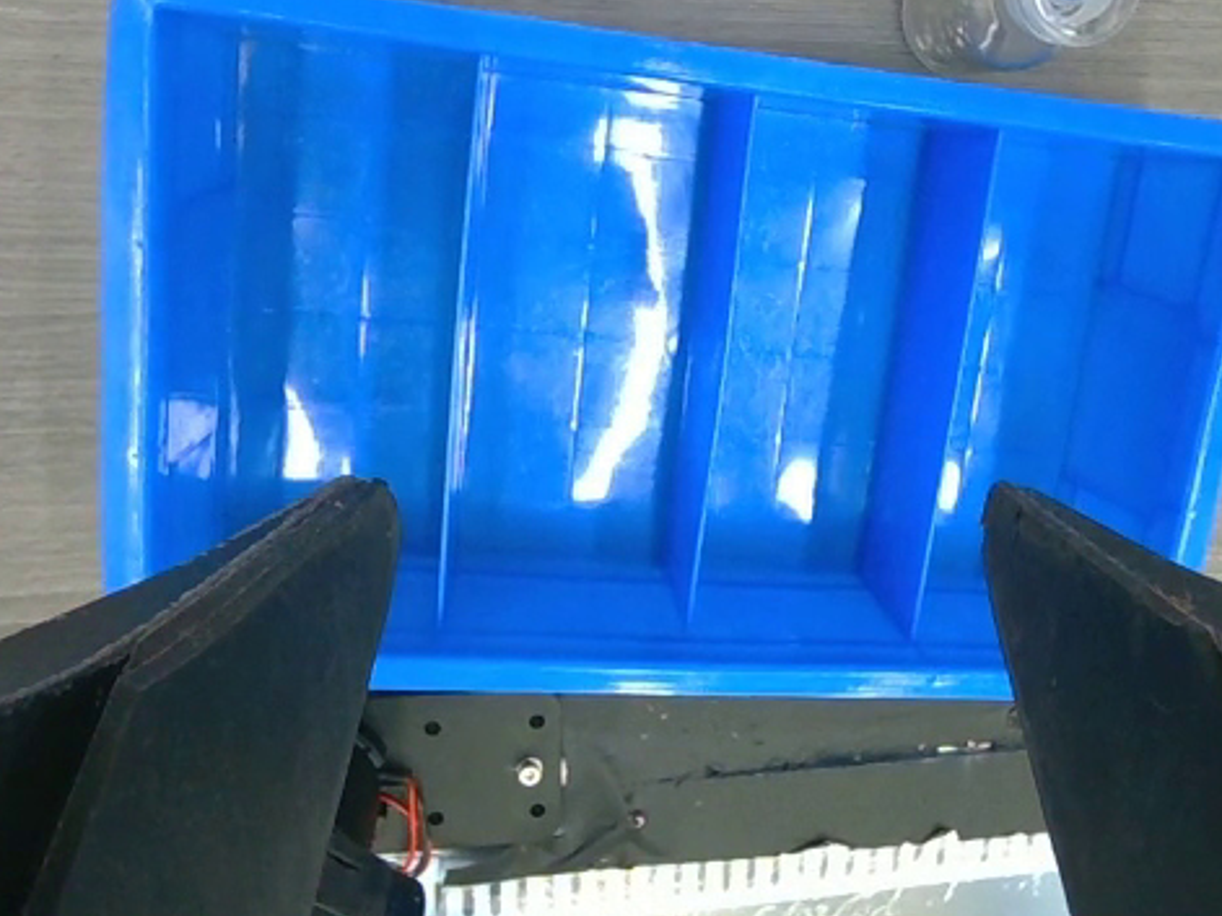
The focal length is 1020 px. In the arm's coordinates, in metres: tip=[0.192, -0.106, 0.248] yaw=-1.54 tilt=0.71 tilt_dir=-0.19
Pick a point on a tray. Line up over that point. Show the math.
Tray: pixel (579, 398)
Going straight down, the gripper lands at: (574, 310)
Gap right in the picture ≈ 0.002 m
Gap up in the picture ≈ -0.033 m
Picture right, in the arm's axes = (cos(yaw), sin(yaw)) = (cos(-1.54), sin(-1.54)) = (0.031, -1.000)
Picture up, in the arm's axes = (-sin(yaw), cos(yaw)) = (1.000, 0.031)
Move = gap right · picture right + gap up · picture up = 0.002 · (0.031, -1.000) + (-0.033) · (1.000, 0.031) = (-0.033, -0.003) m
Target = tip + move = (0.192, -0.106) + (-0.033, -0.003) = (0.159, -0.109) m
Length of the move = √((-0.033)² + (-0.003)²) = 0.033 m
Lined up before the move (within 0.02 m)? 0.033 ≥ 0.02, so no
